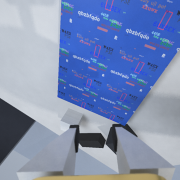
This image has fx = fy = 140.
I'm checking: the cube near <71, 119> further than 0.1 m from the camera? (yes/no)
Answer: yes
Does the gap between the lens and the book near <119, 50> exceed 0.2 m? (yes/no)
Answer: no
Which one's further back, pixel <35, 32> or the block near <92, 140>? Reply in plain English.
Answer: Of the two, pixel <35, 32> and the block near <92, 140>, the farther is the block near <92, 140>.
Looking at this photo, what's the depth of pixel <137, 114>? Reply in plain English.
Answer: Pixel <137, 114> sits 0.240 m from the camera.
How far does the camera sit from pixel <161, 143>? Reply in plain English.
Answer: Pixel <161, 143> sits 0.265 m from the camera.
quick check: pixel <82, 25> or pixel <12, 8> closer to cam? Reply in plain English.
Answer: Of pixel <82, 25> and pixel <12, 8>, the lower depth value goes to pixel <82, 25>.
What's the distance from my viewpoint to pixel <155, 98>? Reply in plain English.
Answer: Along the camera's viewing axis, pixel <155, 98> is 0.205 m out.
